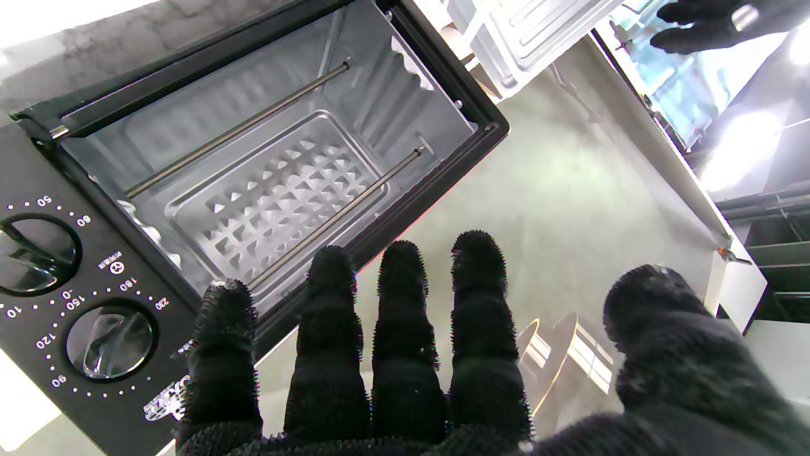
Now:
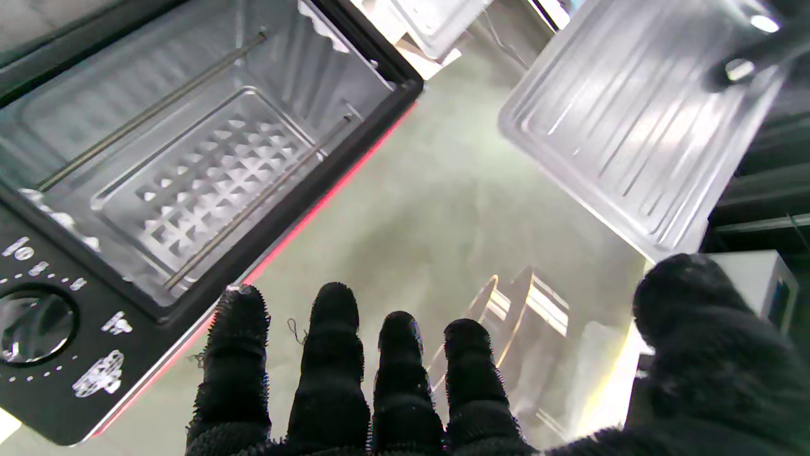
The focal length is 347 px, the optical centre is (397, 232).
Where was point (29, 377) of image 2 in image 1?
[104, 394]
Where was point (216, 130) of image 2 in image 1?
[287, 150]
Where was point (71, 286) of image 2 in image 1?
[156, 305]
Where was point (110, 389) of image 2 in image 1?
[177, 415]
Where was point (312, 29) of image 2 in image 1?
[401, 65]
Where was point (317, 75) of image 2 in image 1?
[395, 107]
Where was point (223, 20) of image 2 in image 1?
[311, 48]
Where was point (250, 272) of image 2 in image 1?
hidden
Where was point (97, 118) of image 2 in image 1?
[183, 131]
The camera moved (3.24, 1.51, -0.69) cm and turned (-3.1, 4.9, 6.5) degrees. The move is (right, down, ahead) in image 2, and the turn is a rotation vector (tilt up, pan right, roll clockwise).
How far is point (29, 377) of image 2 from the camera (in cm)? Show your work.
Match in image 1: (104, 394)
Lens distortion: too large to triangulate
Estimated depth ≈ 16.1 cm
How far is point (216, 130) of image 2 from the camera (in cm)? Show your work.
Match in image 1: (287, 150)
Lens distortion: small
Without the rotation = (287, 150) rotated by (3.1, -4.9, -6.5) degrees = (241, 142)
Parallax in x = 241 − 216 = 25 px
Pixels from centre = 241 − 397 = -156 px
Depth = (focal length × move right − pixels from centre × move ahead) ÷ parallax = (347 × 3.24 − (-156) × (-0.69)) ÷ 25 = (1124.28 − 107.64) ÷ 25 = 1016.64 ÷ 25 = 40.7 cm
